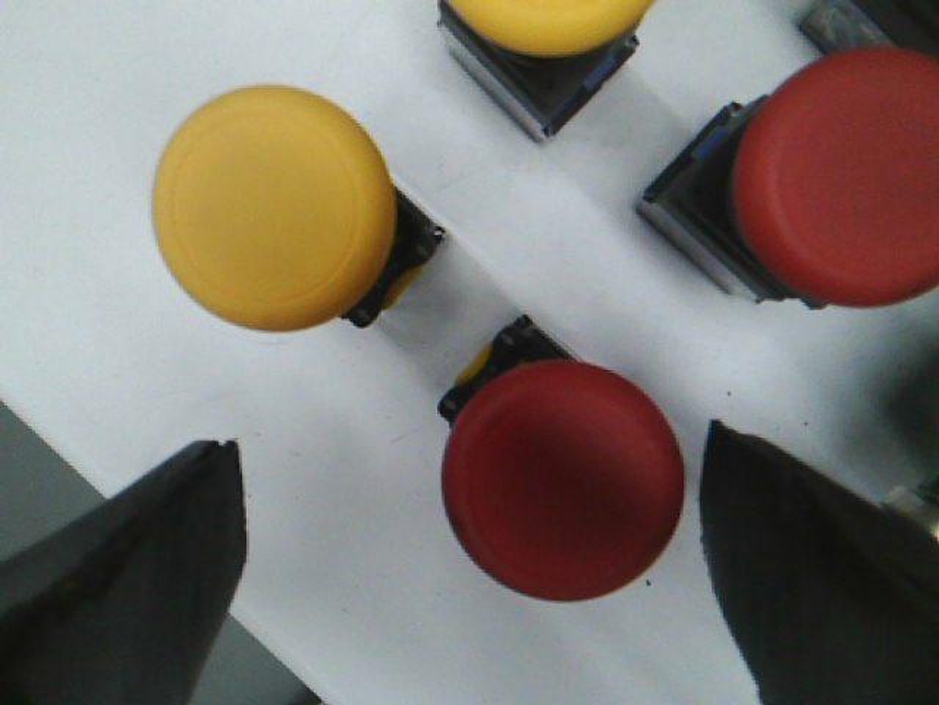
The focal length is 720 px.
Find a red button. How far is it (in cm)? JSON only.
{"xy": [565, 476], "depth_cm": 11.2}
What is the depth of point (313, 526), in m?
0.191
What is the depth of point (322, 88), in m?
0.183
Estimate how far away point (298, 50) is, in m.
0.183
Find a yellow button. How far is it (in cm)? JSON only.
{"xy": [275, 216], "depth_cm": 11.0}
